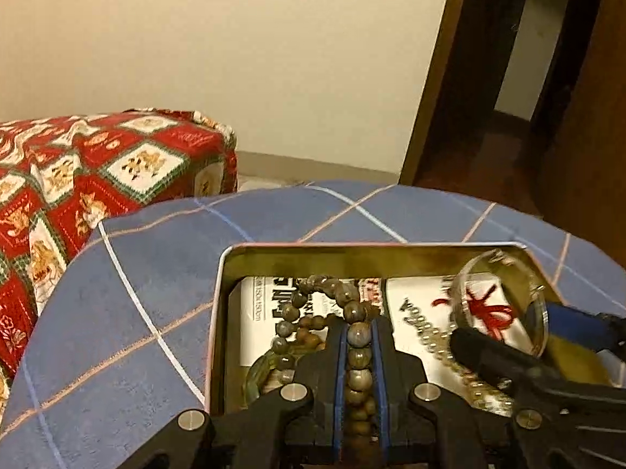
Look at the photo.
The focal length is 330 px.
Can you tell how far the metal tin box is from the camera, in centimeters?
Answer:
around 17.7 centimeters
